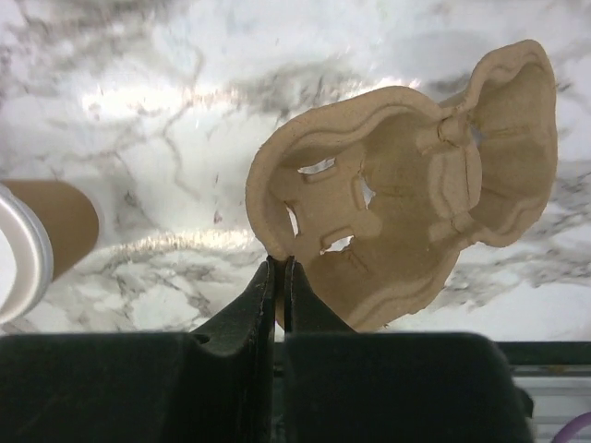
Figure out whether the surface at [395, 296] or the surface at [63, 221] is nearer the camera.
The surface at [395, 296]
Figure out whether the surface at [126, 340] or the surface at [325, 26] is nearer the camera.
The surface at [126, 340]
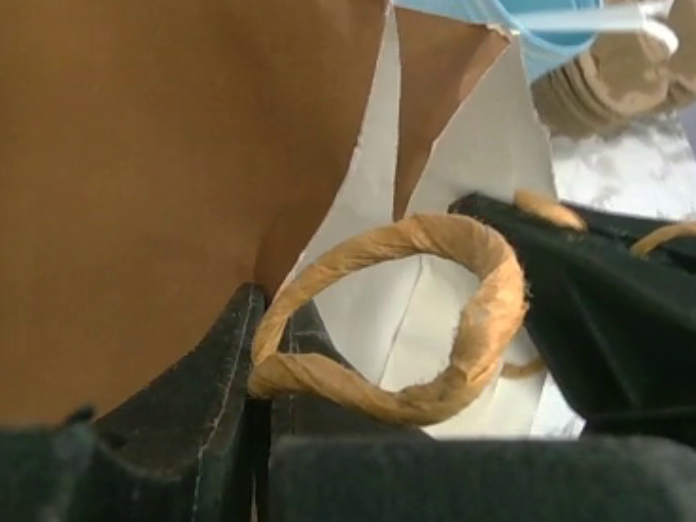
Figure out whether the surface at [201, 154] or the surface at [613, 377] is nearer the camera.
The surface at [201, 154]
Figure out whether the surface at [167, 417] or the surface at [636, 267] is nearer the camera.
The surface at [167, 417]
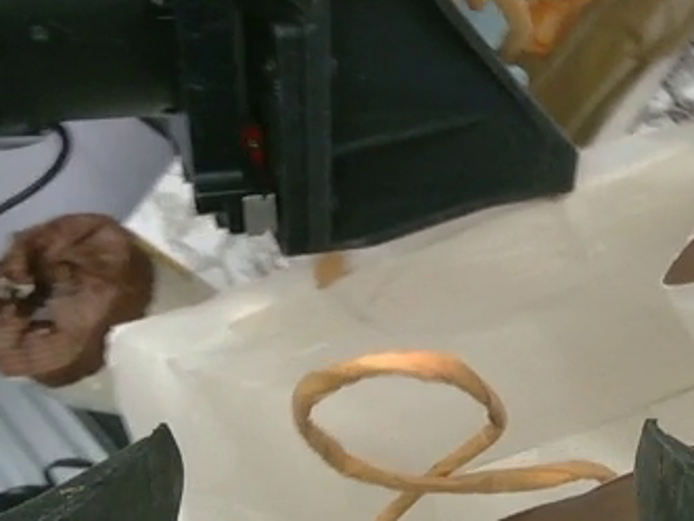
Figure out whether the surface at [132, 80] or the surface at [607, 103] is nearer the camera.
The surface at [132, 80]
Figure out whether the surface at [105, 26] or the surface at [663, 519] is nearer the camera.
The surface at [663, 519]
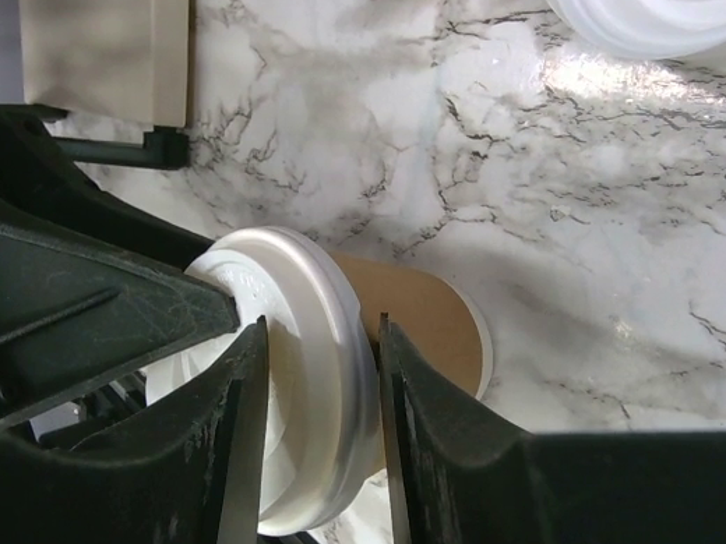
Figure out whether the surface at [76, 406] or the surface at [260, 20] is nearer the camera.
The surface at [260, 20]
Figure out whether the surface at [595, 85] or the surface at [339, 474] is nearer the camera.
The surface at [339, 474]
